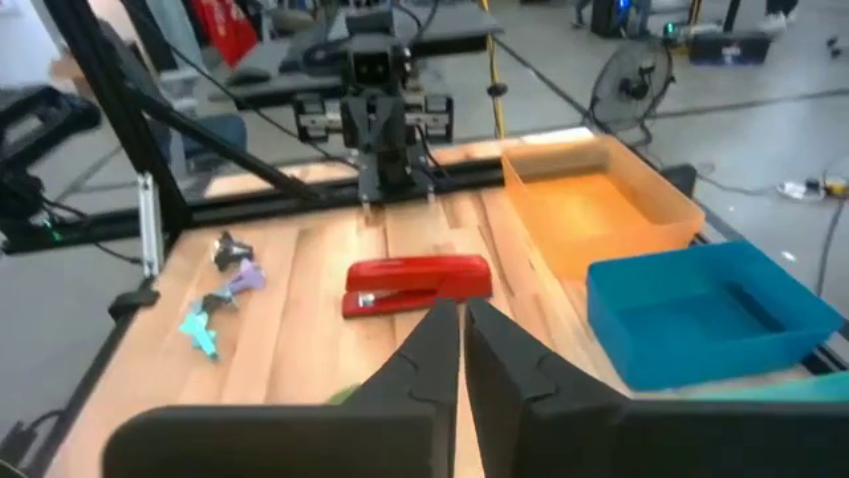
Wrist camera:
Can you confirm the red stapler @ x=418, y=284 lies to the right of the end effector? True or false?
False.

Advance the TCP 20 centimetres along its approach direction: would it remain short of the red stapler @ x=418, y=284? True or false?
True.

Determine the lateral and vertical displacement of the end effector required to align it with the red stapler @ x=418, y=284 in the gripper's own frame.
1.4 centimetres to the left, 16.6 centimetres down.

